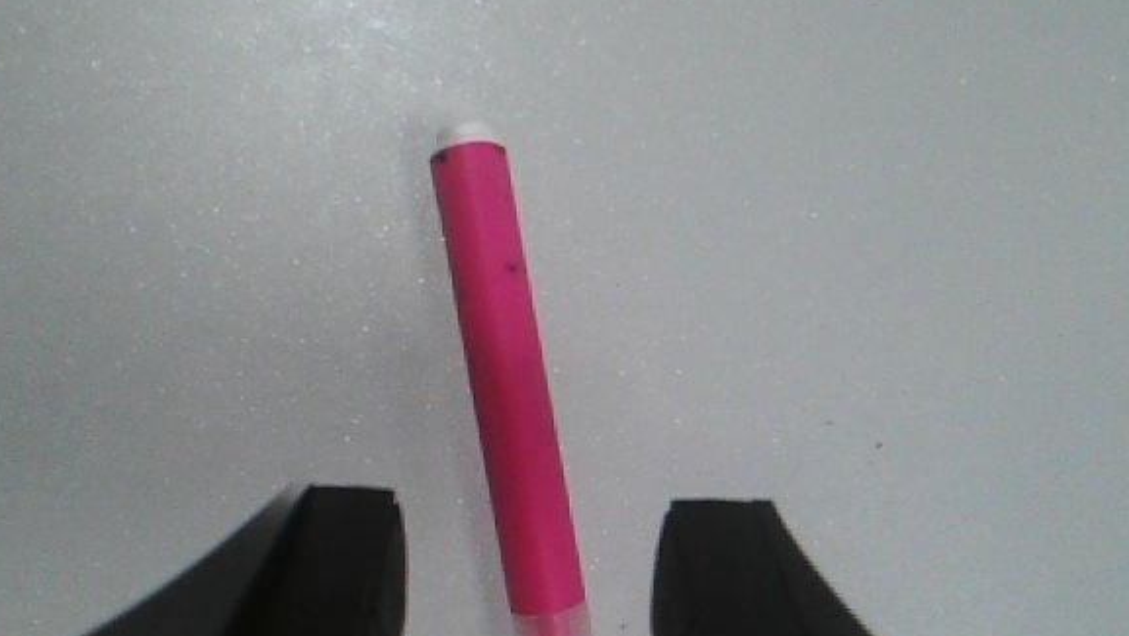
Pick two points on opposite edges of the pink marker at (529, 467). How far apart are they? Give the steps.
Physical size ≈ 1.4 cm
Opposite edges: (488, 475), (561, 462)
Apparent size = √((561 - 488)² + (475 - 462)²) = 74 px
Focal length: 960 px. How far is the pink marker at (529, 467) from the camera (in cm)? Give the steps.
Distance = focal length × physical size / apparent size = 960 × 1.4 / 74 = 18.2 cm
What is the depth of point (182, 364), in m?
0.195
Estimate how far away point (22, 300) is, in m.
0.195
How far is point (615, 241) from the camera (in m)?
0.203
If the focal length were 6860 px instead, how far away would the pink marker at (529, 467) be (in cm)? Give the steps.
Distance = focal length × physical size / apparent size = 6860 × 1.4 / 74 = 129.8 cm
